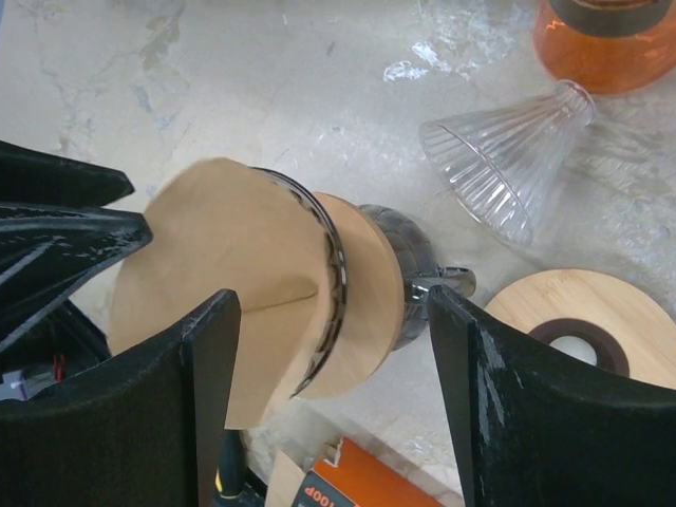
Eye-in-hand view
Operator: Quick one: depth of the surface at (630, 129)?
A) 13.8 cm
B) 27.4 cm
Robot: B)
Operator: Please report the distance between the lens and the surface at (466, 69).
A) 31.6 cm
B) 22.1 cm
Robot: A)
Operator: distance from camera to the surface at (470, 325)?
A) 3.8 cm
B) 6.5 cm
C) 11.0 cm
D) 2.3 cm
Robot: C)
Operator: Looking at this photo, is the surface at (286, 188) farther from the camera than the surface at (603, 90)?
A) Yes
B) No
Robot: B)
Operator: Is the surface at (161, 240) nearer the camera than the surface at (189, 131), or is it the reverse?
A) the surface at (161, 240)
B) the surface at (189, 131)
Robot: A)
Operator: Give the 3D distance separating the surface at (470, 325) and the surface at (161, 240).
A) 3.2 cm
B) 1.6 cm
C) 12.8 cm
D) 6.4 cm
Robot: C)
